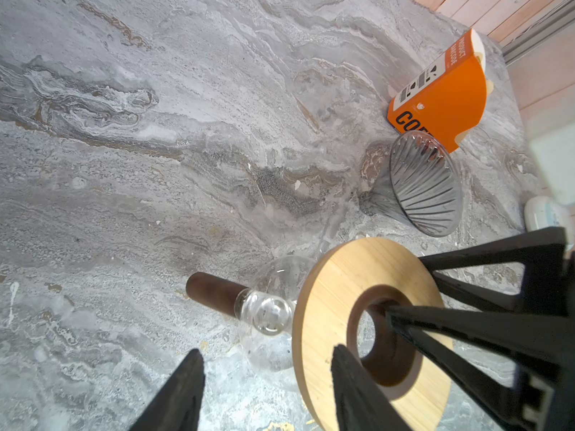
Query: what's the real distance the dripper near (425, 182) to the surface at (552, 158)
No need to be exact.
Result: ~55 cm
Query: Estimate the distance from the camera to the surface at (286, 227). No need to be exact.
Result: Around 28 cm.
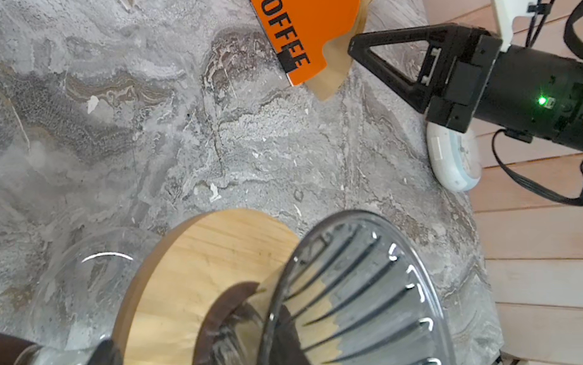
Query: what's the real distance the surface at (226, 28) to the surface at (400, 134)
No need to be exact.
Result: ~31 cm
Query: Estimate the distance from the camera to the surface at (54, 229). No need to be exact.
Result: Around 24 cm.
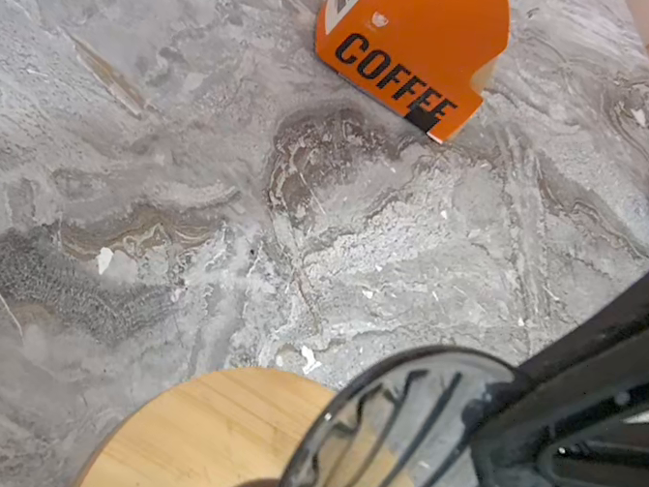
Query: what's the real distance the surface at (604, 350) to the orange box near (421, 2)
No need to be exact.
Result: ~29 cm
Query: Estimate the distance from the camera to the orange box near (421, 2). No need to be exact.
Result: Around 39 cm.
